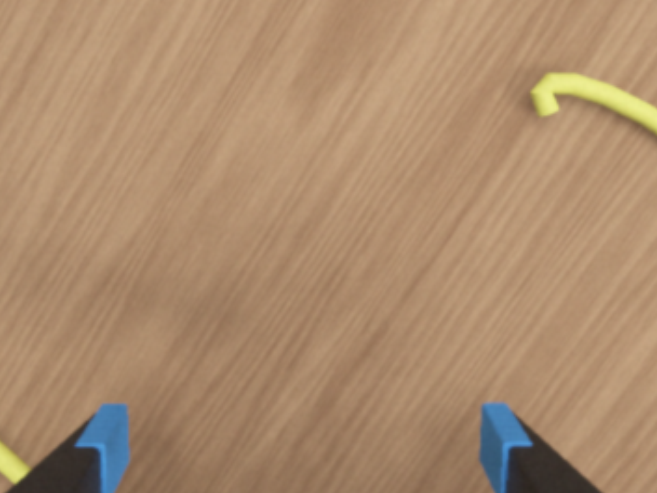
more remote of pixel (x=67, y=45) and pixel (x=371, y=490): pixel (x=371, y=490)
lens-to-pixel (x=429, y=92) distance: 18.4 cm
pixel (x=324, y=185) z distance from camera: 19.1 cm
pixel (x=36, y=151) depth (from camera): 18.7 cm
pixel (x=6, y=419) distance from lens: 21.1 cm
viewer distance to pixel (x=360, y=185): 19.1 cm
